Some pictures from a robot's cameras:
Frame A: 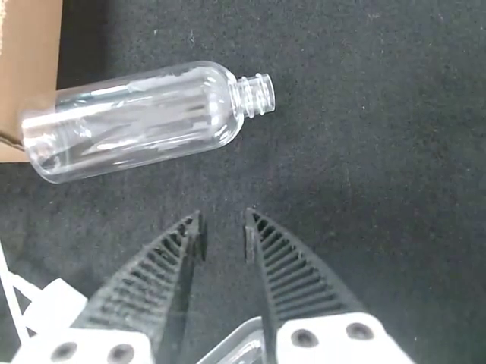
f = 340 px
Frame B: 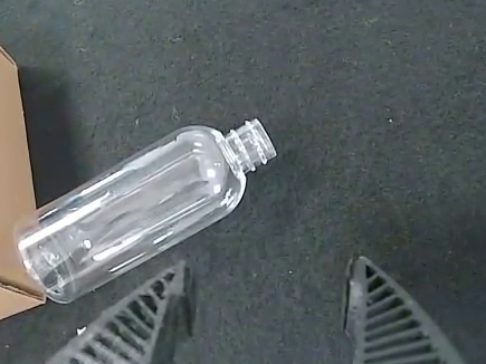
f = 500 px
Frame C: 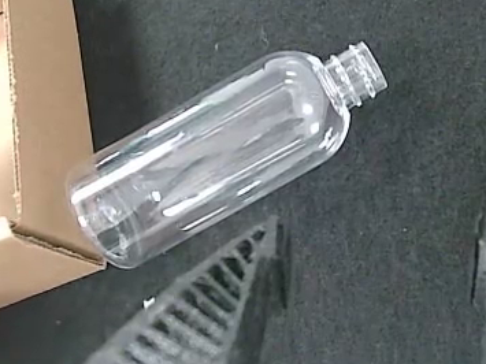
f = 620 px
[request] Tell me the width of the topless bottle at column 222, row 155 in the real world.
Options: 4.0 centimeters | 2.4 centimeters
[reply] 4.0 centimeters
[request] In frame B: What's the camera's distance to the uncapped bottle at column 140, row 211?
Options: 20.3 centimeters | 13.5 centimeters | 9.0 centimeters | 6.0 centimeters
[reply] 20.3 centimeters
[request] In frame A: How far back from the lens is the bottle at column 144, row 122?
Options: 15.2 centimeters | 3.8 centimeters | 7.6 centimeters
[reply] 15.2 centimeters
